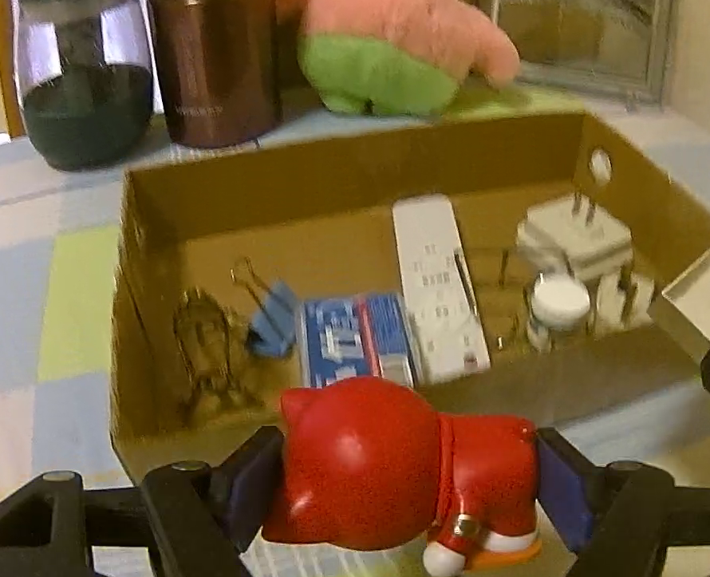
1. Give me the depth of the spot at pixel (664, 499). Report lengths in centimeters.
Estimated at 8.2 cm.
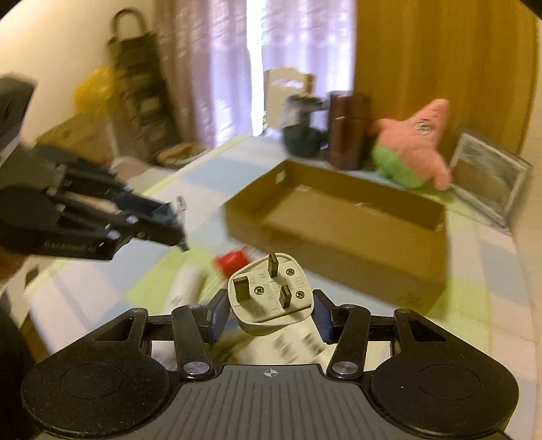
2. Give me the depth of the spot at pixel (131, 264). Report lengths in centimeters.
Estimated at 36.8 cm.
